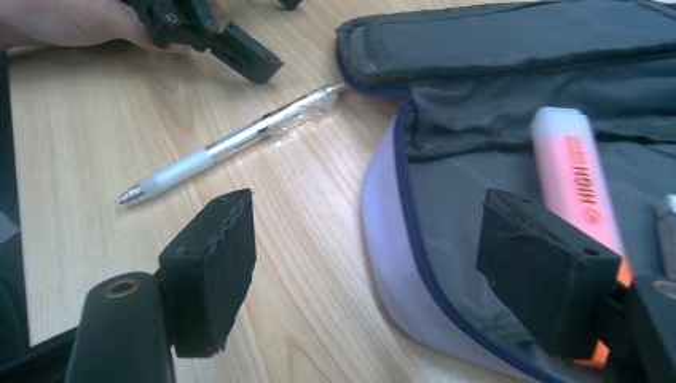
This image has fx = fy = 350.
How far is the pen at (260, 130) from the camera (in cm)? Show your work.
True size ≈ 14.3 cm
Endpoints: (116, 202), (343, 89)
Size in pixels = √((343 - 116)² + (202 - 89)²) = 254 px
Distance = focal length × true size / size in pixels = 350 × 14.3 / 254 = 19.7 cm
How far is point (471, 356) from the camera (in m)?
0.125
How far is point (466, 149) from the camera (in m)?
0.182
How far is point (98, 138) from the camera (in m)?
0.210
